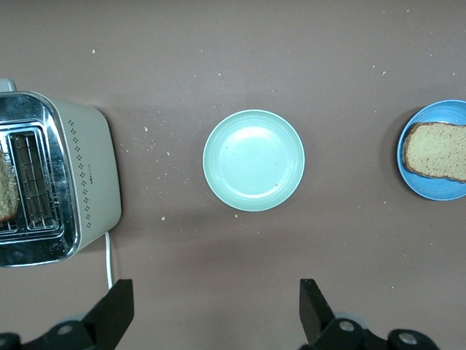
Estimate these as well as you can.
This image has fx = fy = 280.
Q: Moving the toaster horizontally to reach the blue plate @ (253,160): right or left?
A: Right
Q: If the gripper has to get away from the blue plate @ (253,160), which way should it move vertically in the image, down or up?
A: Down
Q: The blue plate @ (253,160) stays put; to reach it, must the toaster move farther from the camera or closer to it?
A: Farther
